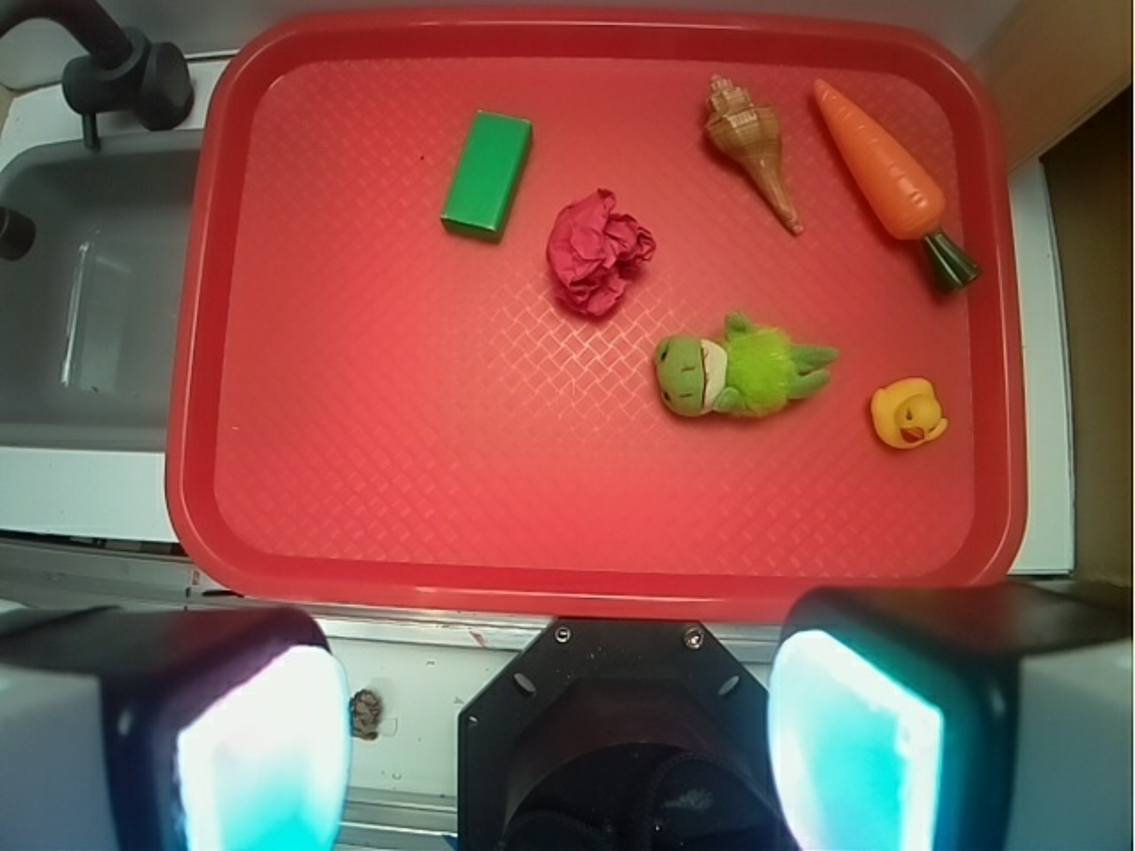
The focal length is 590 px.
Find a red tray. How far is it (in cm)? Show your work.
Location: (357, 499)
Edges: (185, 299), (1018, 325)
Size in the image = √((1018 − 185)² + (325 − 299)²) = 833 px
Physical size ≈ 40.5 cm
Distance = focal length × physical size / size in the image = 590 × 40.5 / 833 = 28.7 cm
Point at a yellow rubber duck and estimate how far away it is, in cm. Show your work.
Location: (908, 413)
Edges: (872, 427), (939, 401)
Size in the image = √((939 − 872)² + (427 − 401)²) = 72 px
Physical size ≈ 3.0 cm
Distance = focal length × physical size / size in the image = 590 × 3.0 / 72 = 24.6 cm
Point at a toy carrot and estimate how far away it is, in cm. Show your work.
Location: (882, 160)
Edges: (867, 197), (919, 166)
Size in the image = √((919 − 867)² + (197 − 166)²) = 61 px
Physical size ≈ 2.6 cm
Distance = focal length × physical size / size in the image = 590 × 2.6 / 61 = 25.1 cm
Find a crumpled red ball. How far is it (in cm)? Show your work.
Location: (598, 254)
Edges: (560, 302), (620, 212)
Size in the image = √((620 − 560)² + (302 − 212)²) = 108 px
Physical size ≈ 4.9 cm
Distance = focal length × physical size / size in the image = 590 × 4.9 / 108 = 26.8 cm
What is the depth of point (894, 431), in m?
0.262
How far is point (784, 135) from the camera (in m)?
0.290
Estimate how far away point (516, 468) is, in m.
0.280
